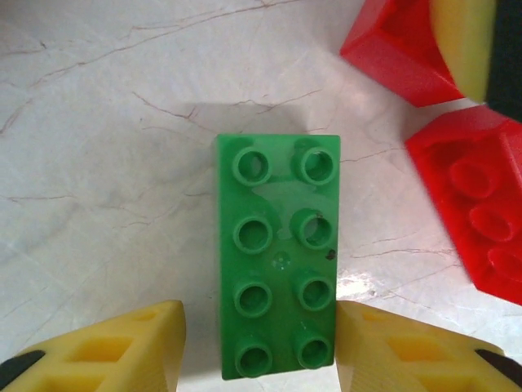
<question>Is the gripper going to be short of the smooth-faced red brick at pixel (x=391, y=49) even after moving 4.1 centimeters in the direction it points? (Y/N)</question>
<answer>N</answer>
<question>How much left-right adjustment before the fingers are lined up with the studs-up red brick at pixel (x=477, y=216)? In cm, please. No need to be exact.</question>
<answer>7 right</answer>
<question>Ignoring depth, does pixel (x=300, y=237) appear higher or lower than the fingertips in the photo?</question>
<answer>higher</answer>
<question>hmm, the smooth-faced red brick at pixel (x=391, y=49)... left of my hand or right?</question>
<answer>right</answer>
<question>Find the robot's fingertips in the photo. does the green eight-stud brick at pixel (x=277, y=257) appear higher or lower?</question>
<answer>higher</answer>
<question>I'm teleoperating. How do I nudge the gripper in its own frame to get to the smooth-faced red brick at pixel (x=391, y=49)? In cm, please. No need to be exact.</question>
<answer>3 right, 7 up and 2 forward</answer>
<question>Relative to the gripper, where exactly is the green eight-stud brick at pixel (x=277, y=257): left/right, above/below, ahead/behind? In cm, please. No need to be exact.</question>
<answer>0 right, 2 up and 0 back</answer>
